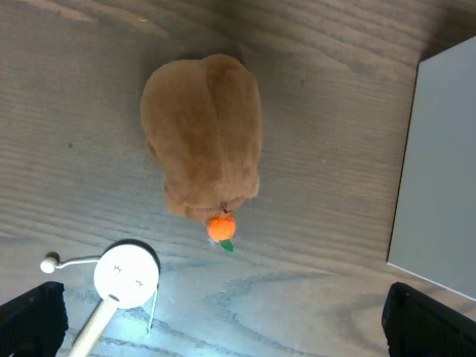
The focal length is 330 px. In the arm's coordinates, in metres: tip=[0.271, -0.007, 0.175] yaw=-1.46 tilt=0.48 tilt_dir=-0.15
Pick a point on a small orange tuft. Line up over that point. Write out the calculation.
Small orange tuft: at (223, 223)
Going straight down, the gripper lands at: (189, 225)
Gap right in the image: about 0.021 m
Gap up in the image: about 0.008 m
Image right, in the arm's axes = (cos(yaw), sin(yaw)) = (cos(-1.46), sin(-1.46)) = (0.111, -0.994)
Image up, in the arm's axes = (-sin(yaw), cos(yaw)) = (0.994, 0.111)
Move = gap right * image right + gap up * image up = 0.021 * (0.111, -0.994) + 0.008 * (0.994, 0.111) = (0.010, -0.020) m
Goal = tip + move = (0.271, -0.007) + (0.010, -0.020) = (0.281, -0.027) m
Distance to move = sqrt(0.010^2 + (-0.020)^2) = 0.022 m
Lined up already (within 0.02 m)? 0.022 >= 0.02, so no
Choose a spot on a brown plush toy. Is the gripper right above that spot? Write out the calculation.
Brown plush toy: at (200, 107)
Going straight down, the gripper lands at: (189, 225)
Gap right in the image: about 0.002 m
Gap up in the image: about 0.080 m
Image right, in the arm's axes = (cos(yaw), sin(yaw)) = (cos(-1.46), sin(-1.46)) = (0.111, -0.994)
Image up, in the arm's axes = (-sin(yaw), cos(yaw)) = (0.994, 0.111)
Move = gap right * image right + gap up * image up = 0.002 * (0.111, -0.994) + 0.080 * (0.994, 0.111) = (0.080, 0.007) m
Goal = tip + move = (0.271, -0.007) + (0.080, 0.007) = (0.351, 0.000) m
Distance to move = sqrt(0.080^2 + 0.007^2) = 0.080 m
Lined up (within 0.02 m)? 0.080 >= 0.02, so no
